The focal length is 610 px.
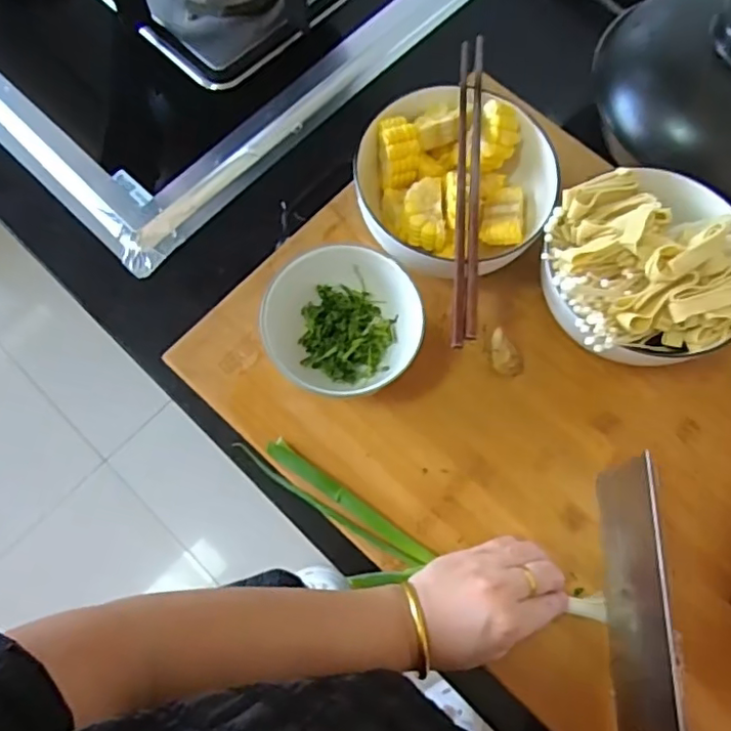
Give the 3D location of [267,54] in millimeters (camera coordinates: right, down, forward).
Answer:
(-94, -300, 587)

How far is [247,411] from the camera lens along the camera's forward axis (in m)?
0.467

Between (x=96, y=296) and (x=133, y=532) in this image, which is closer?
(x=96, y=296)

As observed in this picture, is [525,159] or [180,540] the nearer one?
[525,159]

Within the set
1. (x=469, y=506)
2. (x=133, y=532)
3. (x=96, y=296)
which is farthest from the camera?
(x=133, y=532)

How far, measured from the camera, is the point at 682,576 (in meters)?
0.430

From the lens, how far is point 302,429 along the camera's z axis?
46.8cm

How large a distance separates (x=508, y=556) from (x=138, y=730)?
259 millimetres

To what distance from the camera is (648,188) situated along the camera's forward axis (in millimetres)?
441

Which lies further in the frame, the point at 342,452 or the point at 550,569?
the point at 342,452

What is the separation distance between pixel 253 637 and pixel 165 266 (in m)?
0.330

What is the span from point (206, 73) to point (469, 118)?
27.1cm

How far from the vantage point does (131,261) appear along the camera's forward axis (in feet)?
1.719

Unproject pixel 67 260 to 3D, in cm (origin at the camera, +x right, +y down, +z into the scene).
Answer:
(-25.6, -9.0, 52.2)

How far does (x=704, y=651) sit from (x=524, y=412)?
0.200 m

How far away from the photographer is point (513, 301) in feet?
1.618

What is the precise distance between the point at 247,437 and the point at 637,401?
0.994ft

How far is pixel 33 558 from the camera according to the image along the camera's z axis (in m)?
1.149

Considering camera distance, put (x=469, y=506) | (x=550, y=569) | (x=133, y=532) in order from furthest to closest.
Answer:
(x=133, y=532) → (x=469, y=506) → (x=550, y=569)

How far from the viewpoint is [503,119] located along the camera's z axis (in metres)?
0.450

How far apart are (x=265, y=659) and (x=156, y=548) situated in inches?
42.80

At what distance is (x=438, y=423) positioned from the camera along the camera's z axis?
467mm

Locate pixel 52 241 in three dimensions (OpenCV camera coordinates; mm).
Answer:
(-272, -108, 528)
